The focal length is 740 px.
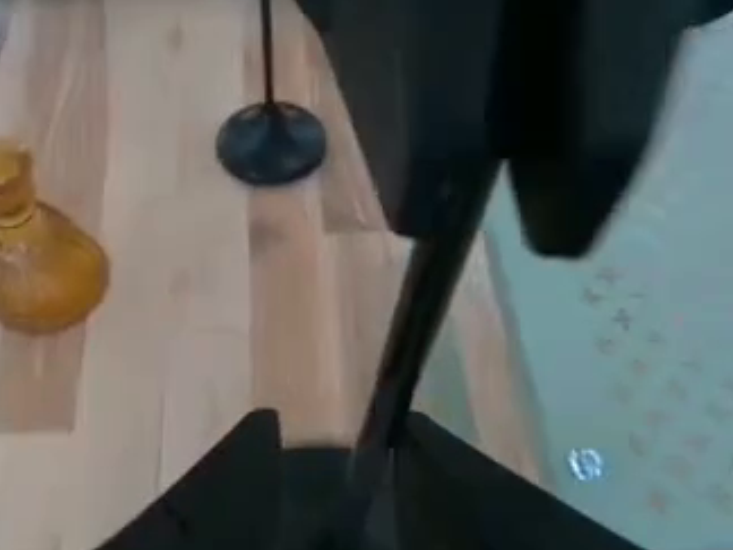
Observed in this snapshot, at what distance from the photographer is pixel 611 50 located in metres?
0.072

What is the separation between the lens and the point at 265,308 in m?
0.389

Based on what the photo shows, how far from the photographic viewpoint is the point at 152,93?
0.490 meters

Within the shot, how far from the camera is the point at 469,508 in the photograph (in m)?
0.076

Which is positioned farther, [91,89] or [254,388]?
[91,89]

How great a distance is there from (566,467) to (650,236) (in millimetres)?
88

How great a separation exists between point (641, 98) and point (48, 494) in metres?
0.319

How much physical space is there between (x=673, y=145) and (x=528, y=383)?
114 millimetres

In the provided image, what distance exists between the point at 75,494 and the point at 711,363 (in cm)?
25.9

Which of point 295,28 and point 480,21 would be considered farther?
point 295,28

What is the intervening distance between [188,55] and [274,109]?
0.111m

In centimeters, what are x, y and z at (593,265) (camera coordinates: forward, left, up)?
(24.0, -6.9, 0.2)

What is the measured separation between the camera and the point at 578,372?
0.216 meters

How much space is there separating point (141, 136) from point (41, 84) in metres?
0.094

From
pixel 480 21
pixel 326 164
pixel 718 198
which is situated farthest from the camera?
pixel 326 164

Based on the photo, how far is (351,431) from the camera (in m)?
0.349

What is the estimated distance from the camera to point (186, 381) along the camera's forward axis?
14.13 inches

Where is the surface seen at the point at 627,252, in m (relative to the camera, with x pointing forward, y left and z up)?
(0.244, -0.080, 0.007)

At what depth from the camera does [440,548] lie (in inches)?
3.30

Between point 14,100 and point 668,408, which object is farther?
point 14,100

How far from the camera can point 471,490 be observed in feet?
0.261

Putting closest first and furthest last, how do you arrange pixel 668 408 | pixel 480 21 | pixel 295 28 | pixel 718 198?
1. pixel 480 21
2. pixel 668 408
3. pixel 718 198
4. pixel 295 28

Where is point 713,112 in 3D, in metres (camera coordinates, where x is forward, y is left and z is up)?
(0.287, -0.123, 0.058)
